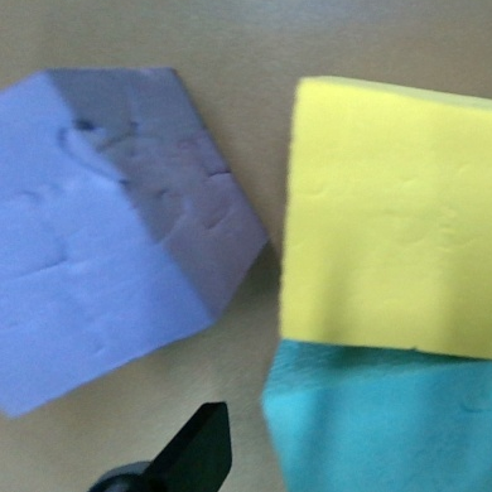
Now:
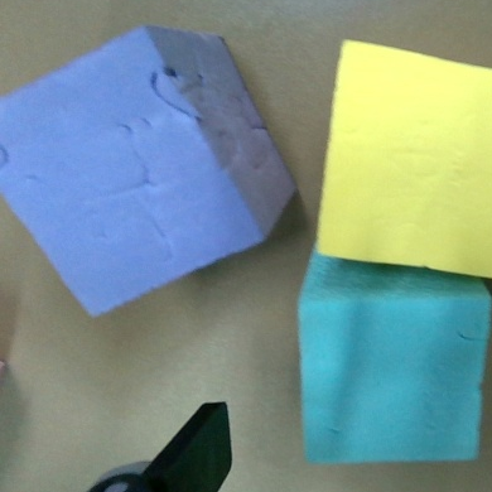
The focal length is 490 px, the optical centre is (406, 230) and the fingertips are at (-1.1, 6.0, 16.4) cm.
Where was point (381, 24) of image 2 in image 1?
[359, 47]
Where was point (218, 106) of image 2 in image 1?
[159, 158]
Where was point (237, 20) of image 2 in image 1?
[191, 48]
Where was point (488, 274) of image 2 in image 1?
out of view
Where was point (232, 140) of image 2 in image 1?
[178, 198]
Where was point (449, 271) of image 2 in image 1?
[445, 353]
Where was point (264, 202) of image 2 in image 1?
[218, 271]
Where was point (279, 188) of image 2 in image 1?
[242, 246]
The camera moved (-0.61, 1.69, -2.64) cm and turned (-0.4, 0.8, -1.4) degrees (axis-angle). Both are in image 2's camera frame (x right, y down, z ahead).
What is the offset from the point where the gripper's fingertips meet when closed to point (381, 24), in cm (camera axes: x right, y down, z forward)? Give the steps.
In image 1: (359, 47)
Lens distortion: small
Without the rotation = (359, 47) rotated by (0.4, -0.8, 1.4) degrees = (357, 42)
Disparity in x = 357 - 381 = -24 px
Pixels from centre = 357 - 406 = -49 px
Depth = (focal length * move right - pixels from centre * move ahead) / disparity = (490 * (-0.61) - (-49) * (-2.64)) / (-24) = (-298.9 - 129.36) / (-24) = -428.26 / (-24) = 17.8 cm
Right of the camera = (x - centre x) * depth / focal length = (381 - 406) * 17.8 / 490 = -0.9 cm
Down from the camera = (y - centre y) * depth / focal length = (24 - 230) * 17.8 / 490 = -7.5 cm
Offset = (right, down, depth) - fingertips = (-0.9, -7.5, 17.8) - (-1.1, 6.0, 16.4) = (0.2, -13.5, 1.4) cm
Between the fingers? no
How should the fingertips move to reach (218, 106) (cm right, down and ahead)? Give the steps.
In image 1: (159, 158)
Lens distortion: small
Without the rotation = (159, 158) rotated by (0.4, -0.8, 1.4) degrees = (152, 148)
Disparity in x = 152 - 218 = -66 px
Pixels from centre = 152 - 406 = -254 px
Depth = (focal length * move right - pixels from centre * move ahead) / disparity = (490 * (-0.61) - (-254) * (-2.64)) / (-66) = (-298.9 - 670.56) / (-66) = -969.46 / (-66) = 14.7 cm
Right of the camera = (x - centre x) * depth / focal length = (218 - 406) * 14.7 / 490 = -5.6 cm
Down from the camera = (y - centre y) * depth / focal length = (106 - 230) * 14.7 / 490 = -3.7 cm
Offset = (right, down, depth) - fingertips = (-5.6, -3.7, 14.7) - (-1.1, 6.0, 16.4) = (-4.5, -9.7, -1.7) cm
Between the fingers? no
